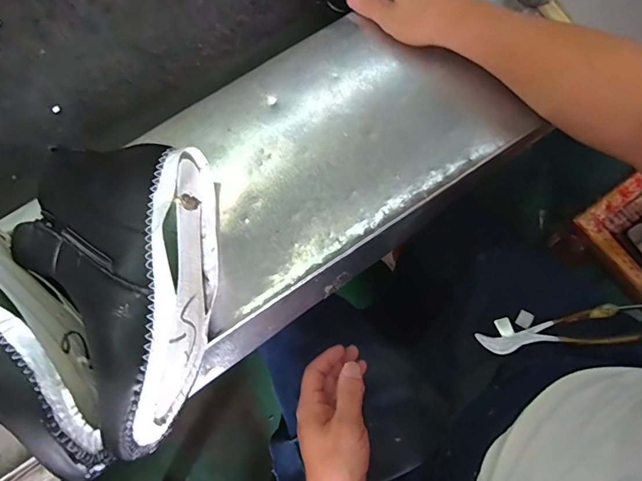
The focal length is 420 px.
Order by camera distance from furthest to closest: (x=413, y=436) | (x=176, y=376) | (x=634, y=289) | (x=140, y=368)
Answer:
1. (x=634, y=289)
2. (x=413, y=436)
3. (x=176, y=376)
4. (x=140, y=368)

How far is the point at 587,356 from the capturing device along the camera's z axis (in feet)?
1.60

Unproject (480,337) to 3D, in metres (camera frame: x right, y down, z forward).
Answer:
(0.208, 0.127, 0.550)

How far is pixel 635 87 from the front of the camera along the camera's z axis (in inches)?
13.37

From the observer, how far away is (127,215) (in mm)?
340

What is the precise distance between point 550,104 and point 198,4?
0.42 m

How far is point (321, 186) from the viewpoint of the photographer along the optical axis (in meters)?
0.43

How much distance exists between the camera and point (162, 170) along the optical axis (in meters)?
0.35

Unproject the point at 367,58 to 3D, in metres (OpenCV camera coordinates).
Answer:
(0.050, -0.198, 0.456)

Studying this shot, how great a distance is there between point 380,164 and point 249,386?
0.83m

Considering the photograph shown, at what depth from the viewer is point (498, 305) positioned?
0.56 metres

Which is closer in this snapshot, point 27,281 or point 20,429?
point 20,429

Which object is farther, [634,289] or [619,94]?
[634,289]

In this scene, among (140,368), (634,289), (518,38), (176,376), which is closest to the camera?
(140,368)

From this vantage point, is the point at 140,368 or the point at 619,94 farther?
the point at 619,94

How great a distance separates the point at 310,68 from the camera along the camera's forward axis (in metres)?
0.45

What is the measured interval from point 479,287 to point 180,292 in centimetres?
41.2

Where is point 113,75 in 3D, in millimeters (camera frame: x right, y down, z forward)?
(-249, -199, 500)

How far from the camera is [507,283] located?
1.844ft

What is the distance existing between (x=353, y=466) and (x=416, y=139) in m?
0.32

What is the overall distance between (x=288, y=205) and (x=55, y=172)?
21.8 cm

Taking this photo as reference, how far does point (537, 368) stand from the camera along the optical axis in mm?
484

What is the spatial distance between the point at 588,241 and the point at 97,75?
0.76m
